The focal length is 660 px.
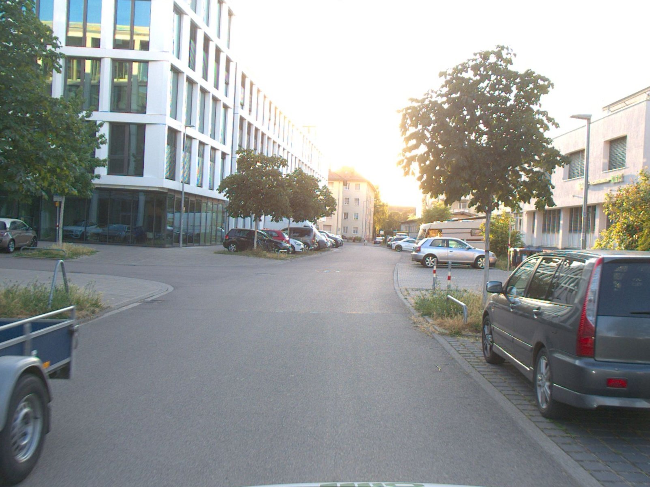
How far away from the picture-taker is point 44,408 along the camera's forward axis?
14.0 feet

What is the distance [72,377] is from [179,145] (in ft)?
120

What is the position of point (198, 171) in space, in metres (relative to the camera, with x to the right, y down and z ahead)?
(-8.47, -4.62, 44.19)

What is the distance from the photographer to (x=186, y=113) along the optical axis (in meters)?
42.5

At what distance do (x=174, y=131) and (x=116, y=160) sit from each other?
398cm

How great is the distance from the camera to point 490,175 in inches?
442

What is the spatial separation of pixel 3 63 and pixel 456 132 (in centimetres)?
782

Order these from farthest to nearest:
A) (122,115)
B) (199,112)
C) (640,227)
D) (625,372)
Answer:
(199,112)
(122,115)
(640,227)
(625,372)

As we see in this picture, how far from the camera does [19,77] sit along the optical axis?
11.4 m

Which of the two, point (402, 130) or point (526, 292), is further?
point (402, 130)

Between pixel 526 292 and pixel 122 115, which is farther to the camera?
pixel 122 115

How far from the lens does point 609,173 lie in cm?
3694

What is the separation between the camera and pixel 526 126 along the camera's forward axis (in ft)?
34.3

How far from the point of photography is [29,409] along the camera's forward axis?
4.13 metres

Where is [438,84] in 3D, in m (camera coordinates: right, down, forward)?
(2.05, -2.72, 11.71)

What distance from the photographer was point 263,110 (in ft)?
202

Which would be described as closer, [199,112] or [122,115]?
[122,115]

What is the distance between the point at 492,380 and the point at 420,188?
16.3 ft

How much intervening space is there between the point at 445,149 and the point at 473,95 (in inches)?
65.4

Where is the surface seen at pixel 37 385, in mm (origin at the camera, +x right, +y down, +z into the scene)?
(-1838, 866, 4244)

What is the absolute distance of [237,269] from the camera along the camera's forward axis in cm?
2763

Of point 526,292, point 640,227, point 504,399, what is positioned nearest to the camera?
point 504,399

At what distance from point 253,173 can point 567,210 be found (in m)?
22.1
